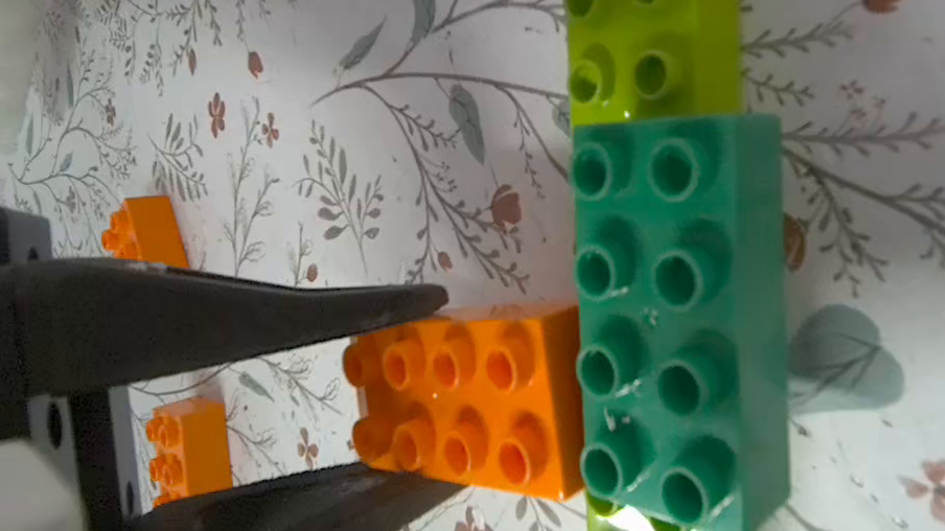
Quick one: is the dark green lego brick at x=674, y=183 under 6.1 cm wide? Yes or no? Yes
